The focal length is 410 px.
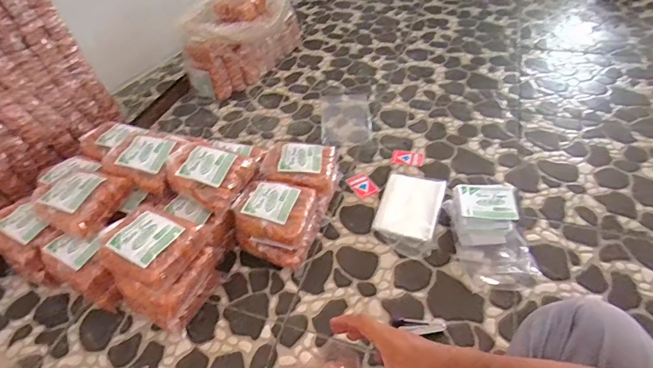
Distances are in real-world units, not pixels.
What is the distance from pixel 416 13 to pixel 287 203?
1193mm

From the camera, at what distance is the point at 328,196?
0.909 m

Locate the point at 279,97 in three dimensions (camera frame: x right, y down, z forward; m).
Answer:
(-0.151, -0.277, 1.323)

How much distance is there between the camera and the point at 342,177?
3.344ft

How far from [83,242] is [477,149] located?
92.7 centimetres

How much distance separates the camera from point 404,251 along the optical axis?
2.817 feet

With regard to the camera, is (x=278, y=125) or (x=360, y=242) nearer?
(x=360, y=242)

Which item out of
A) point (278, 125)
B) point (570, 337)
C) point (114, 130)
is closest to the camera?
point (570, 337)

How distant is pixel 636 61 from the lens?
4.213ft

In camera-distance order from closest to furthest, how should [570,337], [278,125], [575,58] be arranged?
[570,337] < [278,125] < [575,58]

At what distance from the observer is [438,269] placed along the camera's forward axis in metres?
0.839

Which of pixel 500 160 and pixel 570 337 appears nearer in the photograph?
pixel 570 337

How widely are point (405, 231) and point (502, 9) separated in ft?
3.932

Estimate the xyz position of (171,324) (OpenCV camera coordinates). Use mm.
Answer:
(-275, 248, 728)

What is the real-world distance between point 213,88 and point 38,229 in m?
0.647

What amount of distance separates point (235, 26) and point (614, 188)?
3.543ft

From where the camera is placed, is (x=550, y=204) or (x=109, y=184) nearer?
(x=109, y=184)

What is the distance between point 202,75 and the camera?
4.112 ft

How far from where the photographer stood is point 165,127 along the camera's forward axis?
1269mm

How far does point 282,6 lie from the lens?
1333mm

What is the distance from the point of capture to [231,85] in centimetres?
133.6

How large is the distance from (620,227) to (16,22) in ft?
4.699

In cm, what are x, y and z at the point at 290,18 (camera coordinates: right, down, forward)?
(-12.5, -57.3, 142.7)
